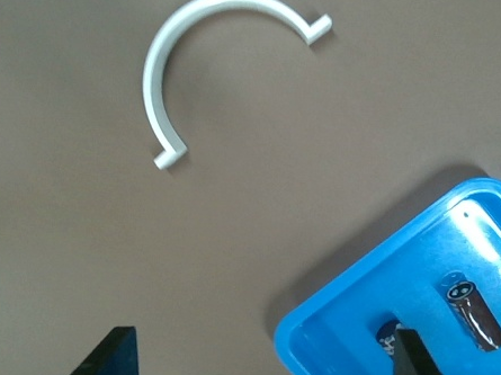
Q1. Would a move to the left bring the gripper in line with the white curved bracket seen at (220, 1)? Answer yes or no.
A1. Yes.

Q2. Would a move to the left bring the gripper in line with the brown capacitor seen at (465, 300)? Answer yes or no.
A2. No.

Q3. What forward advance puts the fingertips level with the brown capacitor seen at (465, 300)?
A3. Roughly 22.9 cm.

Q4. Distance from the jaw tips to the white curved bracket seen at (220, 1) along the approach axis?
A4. Roughly 22.1 cm.

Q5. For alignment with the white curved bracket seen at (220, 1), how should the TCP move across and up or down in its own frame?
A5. 5.2 cm to the left, 20.0 cm up.

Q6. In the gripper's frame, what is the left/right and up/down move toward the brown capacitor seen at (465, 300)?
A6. 16.8 cm to the right, 6.1 cm down.

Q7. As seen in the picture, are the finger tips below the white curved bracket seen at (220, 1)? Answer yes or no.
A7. Yes.

